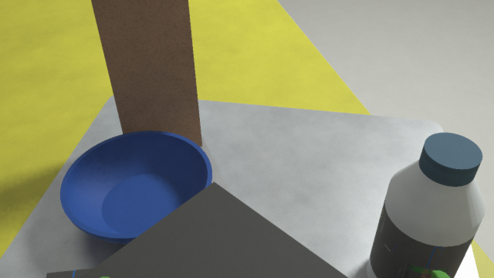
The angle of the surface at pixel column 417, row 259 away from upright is 0 degrees.
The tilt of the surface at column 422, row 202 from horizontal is 59 degrees.
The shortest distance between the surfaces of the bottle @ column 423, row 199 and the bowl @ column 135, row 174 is 4.9 inches.
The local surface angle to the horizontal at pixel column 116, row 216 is 0 degrees.
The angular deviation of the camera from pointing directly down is 50 degrees.
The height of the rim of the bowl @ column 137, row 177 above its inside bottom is 1.1 inches.
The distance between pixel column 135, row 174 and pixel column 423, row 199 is 9.7 inches.
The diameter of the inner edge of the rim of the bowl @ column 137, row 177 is 4.3 inches.
